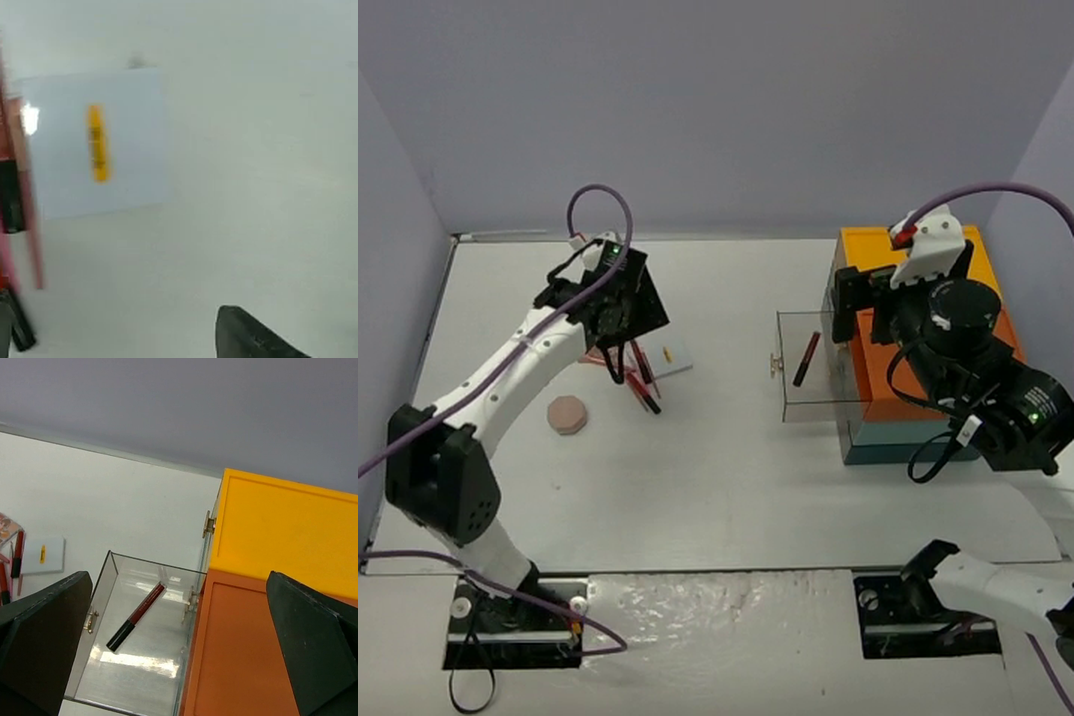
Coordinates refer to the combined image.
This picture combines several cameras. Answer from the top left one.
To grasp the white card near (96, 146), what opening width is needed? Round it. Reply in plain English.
To fit around the white card near (96, 146), the fingers should spread 7 centimeters.

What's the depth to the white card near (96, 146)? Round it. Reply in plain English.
The distance from the camera to the white card near (96, 146) is 30 centimeters.

